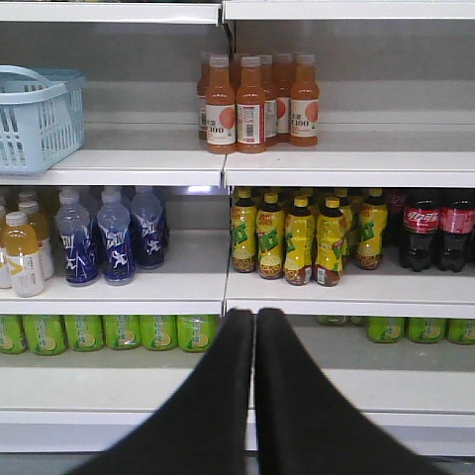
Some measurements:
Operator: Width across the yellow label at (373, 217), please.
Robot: Something like 5.5 cm.
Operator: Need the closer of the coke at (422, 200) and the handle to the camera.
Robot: That's the handle.
